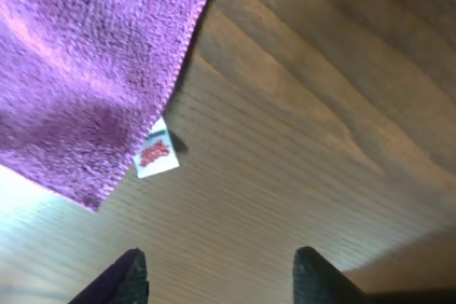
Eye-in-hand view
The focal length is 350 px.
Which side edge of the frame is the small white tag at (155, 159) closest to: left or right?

left

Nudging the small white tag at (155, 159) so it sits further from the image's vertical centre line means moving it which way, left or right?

left

